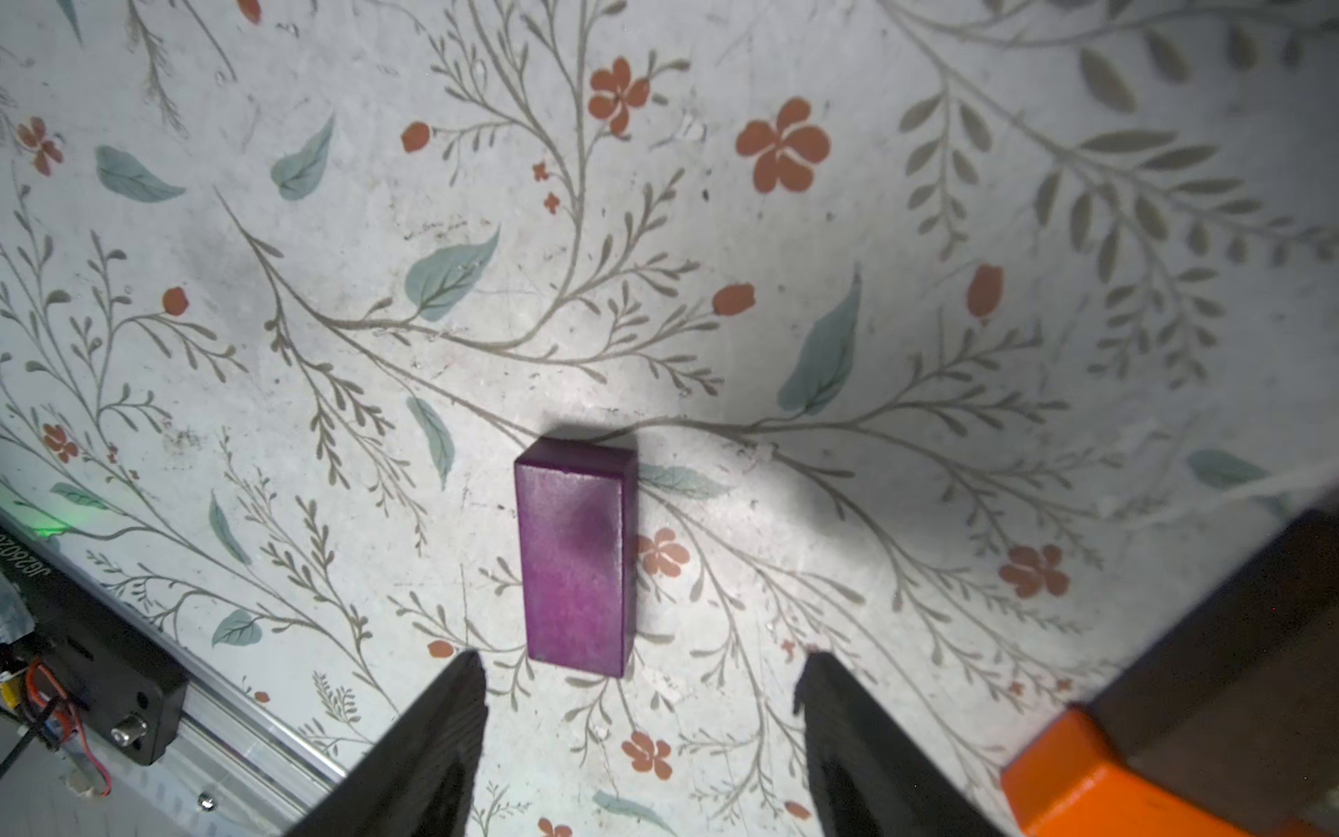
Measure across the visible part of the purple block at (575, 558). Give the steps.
Physical size ≈ 6.0 cm
Endpoints: (575, 670), (576, 440)
Apparent size = sqrt((576 - 575)^2 + (670 - 440)^2) = 230 px
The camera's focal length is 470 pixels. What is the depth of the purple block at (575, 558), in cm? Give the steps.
Depth = focal length * physical size / apparent size = 470 * 6.0 / 230 = 12.3 cm
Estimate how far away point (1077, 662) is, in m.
0.112
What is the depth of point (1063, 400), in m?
0.096
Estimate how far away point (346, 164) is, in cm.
11.7
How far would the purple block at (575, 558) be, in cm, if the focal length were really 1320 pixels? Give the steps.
Depth = focal length * physical size / apparent size = 1320 * 6.0 / 230 = 34.4 cm
